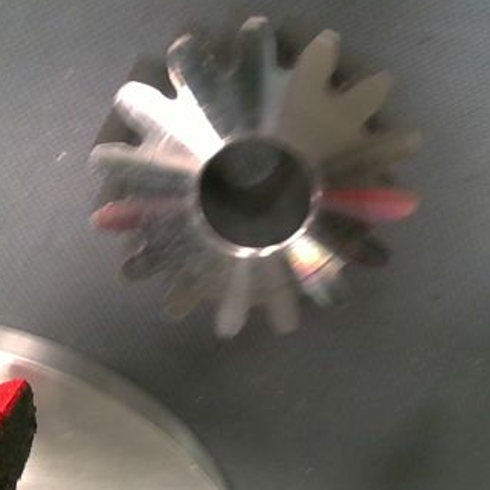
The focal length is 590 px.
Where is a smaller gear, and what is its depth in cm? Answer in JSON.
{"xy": [255, 188], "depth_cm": 8.8}
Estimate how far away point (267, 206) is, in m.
0.088
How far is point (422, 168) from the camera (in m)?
0.101
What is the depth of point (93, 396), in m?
0.110
